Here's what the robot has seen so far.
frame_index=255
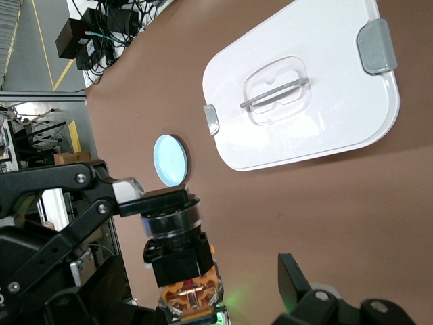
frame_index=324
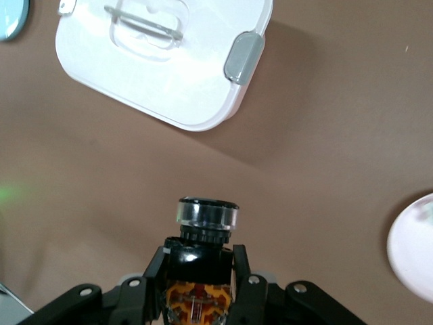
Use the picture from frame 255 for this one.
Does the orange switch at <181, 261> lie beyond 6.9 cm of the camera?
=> Yes
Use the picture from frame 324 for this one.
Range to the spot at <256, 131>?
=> 49.8 cm
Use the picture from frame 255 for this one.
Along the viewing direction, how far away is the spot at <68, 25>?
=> 109.8 cm
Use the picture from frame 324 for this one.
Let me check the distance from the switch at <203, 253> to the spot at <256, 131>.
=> 39.1 cm
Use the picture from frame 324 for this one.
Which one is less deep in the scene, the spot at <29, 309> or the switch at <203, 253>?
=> The switch at <203, 253>
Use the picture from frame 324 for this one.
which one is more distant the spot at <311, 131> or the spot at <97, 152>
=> The spot at <97, 152>
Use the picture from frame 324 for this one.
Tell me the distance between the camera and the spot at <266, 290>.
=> 11.0 cm
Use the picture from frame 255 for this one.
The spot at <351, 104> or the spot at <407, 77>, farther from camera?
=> The spot at <407, 77>
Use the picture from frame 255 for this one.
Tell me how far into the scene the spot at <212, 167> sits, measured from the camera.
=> 79.5 cm
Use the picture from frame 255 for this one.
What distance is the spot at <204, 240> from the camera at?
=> 13.0 cm
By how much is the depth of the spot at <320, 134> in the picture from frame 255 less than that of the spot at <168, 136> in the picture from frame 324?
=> 15.4 cm
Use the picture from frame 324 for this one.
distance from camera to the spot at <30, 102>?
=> 66.6 cm
